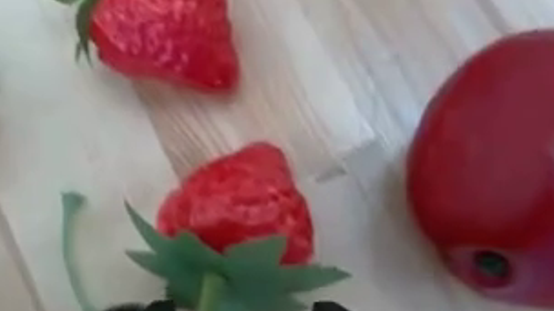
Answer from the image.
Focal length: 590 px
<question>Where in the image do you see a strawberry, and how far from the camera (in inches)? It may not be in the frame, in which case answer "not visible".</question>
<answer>(234, 204), 4.3 inches</answer>
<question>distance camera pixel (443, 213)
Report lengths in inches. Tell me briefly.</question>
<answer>Close to 3.9 inches.</answer>
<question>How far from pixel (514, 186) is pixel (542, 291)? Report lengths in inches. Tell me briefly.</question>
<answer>Best guess: 0.7 inches.</answer>
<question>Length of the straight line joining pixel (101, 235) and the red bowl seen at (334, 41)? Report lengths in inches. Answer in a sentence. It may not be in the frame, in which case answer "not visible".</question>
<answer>not visible</answer>
